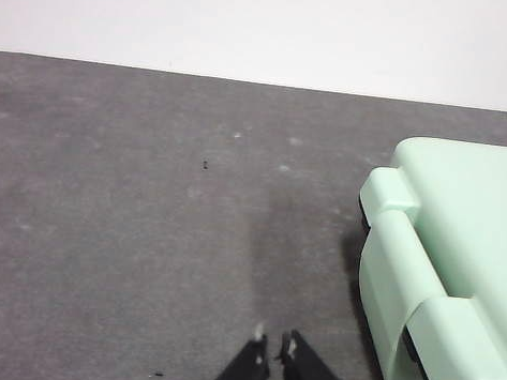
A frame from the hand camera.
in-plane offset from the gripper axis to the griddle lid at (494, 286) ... 0.092 meters right, then 0.024 meters down
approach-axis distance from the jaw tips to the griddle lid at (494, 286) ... 0.083 meters
